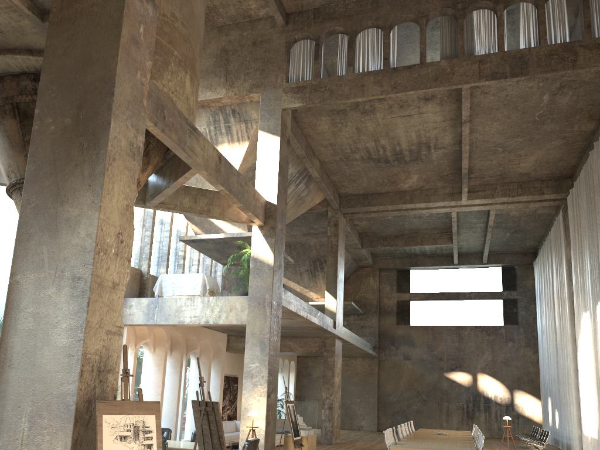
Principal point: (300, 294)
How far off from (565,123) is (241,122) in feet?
29.4

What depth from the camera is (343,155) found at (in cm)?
1670

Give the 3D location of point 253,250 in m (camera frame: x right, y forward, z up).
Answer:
(-1.13, 12.51, 1.07)

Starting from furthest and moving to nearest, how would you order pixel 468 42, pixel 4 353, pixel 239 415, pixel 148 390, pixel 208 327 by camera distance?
pixel 239 415
pixel 208 327
pixel 148 390
pixel 468 42
pixel 4 353

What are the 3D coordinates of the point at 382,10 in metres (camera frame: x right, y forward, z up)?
(2.04, 12.77, 7.04)

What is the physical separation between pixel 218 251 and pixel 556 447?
635 inches

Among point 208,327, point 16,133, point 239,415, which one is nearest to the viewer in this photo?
point 16,133

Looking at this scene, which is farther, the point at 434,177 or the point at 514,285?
the point at 514,285

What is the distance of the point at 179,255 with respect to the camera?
1709 cm

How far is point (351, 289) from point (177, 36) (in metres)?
20.8

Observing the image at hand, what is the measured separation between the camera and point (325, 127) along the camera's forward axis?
15.0m

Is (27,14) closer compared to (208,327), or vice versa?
(27,14)

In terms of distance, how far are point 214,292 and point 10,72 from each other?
7706 millimetres

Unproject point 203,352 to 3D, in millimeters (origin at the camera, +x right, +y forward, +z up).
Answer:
(-3426, 18303, -2055)

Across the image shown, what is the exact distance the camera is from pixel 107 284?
555cm

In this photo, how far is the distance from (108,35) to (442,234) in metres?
20.1

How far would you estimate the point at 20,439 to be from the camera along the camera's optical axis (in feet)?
17.0

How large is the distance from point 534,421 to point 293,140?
18730mm

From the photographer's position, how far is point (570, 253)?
59.2 feet

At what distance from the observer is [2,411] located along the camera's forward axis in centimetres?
531

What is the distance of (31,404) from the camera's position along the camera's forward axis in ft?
17.1

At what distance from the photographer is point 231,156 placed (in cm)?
1466

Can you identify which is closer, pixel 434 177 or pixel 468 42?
pixel 468 42
